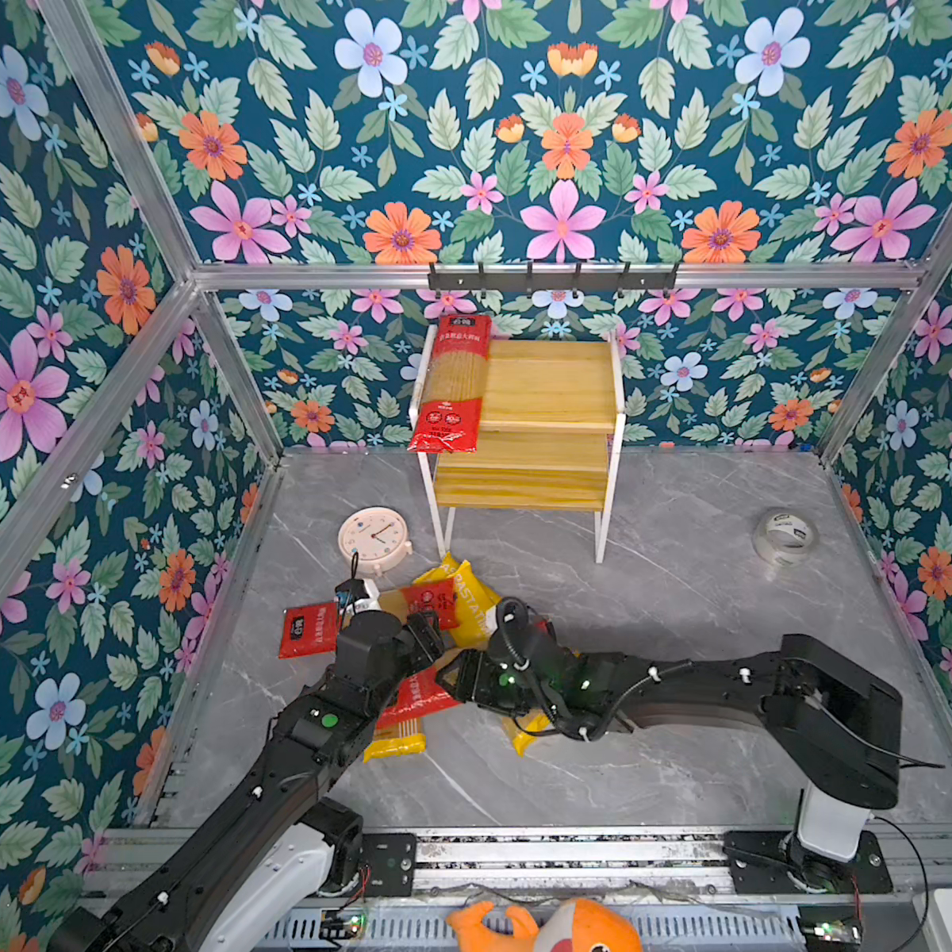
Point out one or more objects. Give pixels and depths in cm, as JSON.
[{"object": "orange plush toy", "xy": [576, 924], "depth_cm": 64.3}, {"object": "white box corner", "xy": [946, 927], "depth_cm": 67.1}, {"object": "black hook rail", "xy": [481, 281], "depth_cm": 93.6}]
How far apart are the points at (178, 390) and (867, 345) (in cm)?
121.3
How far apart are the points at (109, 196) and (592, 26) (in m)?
0.674
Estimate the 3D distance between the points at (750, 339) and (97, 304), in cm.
103.1
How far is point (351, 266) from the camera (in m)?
0.947
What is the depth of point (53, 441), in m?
0.706
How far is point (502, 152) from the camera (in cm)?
81.5
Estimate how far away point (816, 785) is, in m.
0.498
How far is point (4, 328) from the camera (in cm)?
63.6
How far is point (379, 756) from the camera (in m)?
0.838
